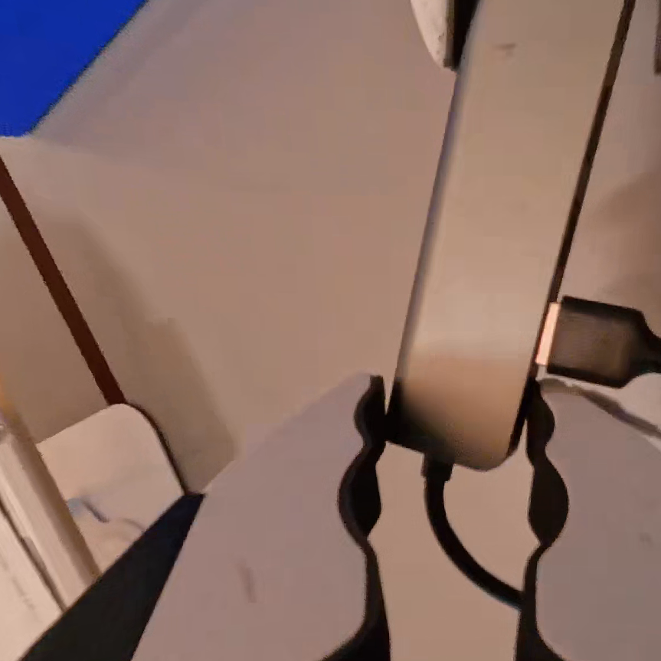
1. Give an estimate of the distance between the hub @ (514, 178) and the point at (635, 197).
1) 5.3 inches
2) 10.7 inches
1
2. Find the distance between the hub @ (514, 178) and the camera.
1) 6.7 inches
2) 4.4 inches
2
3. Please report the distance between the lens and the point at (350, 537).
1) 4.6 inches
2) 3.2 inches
2
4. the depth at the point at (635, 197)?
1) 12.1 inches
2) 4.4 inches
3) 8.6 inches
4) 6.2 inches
3
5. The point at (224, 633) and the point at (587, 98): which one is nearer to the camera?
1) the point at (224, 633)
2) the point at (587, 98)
1
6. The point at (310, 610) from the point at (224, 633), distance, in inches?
0.4 inches
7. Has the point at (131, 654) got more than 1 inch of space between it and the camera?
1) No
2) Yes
2
